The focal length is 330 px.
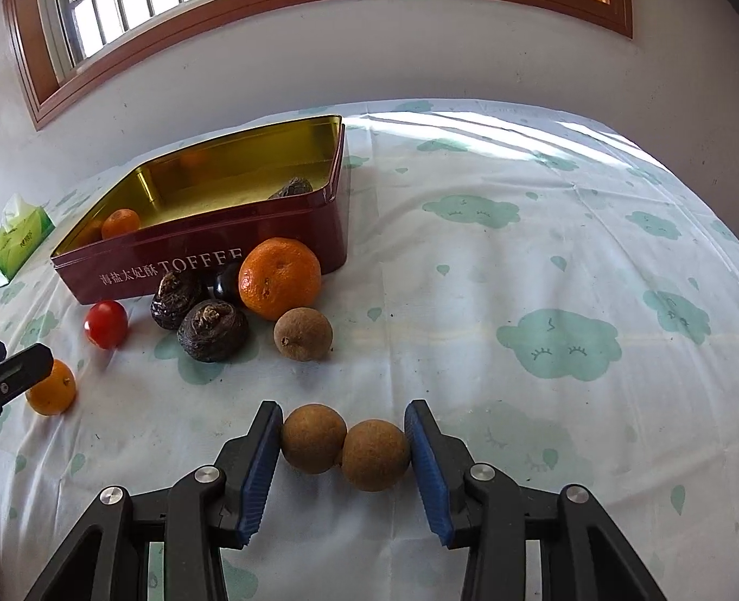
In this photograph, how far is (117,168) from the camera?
501 millimetres

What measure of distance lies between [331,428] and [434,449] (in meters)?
0.035

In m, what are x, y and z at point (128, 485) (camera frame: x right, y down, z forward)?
(-0.108, 0.082, 0.104)

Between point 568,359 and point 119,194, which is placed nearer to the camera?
point 568,359

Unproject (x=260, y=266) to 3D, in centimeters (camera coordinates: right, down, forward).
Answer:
(-5.1, -1.6, 14.9)

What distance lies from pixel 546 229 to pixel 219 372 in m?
0.224

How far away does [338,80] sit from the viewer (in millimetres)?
558

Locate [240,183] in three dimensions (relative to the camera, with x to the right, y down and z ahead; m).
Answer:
(-0.129, -0.122, 0.308)

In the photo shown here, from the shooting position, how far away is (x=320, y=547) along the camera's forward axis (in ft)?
0.299

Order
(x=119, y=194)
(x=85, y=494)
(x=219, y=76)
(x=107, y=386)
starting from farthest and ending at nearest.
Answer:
(x=219, y=76), (x=119, y=194), (x=107, y=386), (x=85, y=494)

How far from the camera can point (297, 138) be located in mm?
301

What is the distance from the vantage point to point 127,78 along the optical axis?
19.38 inches

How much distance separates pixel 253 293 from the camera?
149mm

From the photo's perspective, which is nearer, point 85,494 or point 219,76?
point 85,494

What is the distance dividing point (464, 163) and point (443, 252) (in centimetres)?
14.8

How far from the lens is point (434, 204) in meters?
0.237

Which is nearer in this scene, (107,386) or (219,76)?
(107,386)

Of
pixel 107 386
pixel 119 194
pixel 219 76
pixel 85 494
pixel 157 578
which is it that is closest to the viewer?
pixel 157 578

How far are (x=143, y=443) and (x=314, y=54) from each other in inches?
26.73

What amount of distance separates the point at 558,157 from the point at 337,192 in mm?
287

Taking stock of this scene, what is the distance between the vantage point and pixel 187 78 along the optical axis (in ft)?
1.723

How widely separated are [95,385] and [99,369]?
0.012 m

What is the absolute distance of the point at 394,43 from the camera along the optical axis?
0.501 m
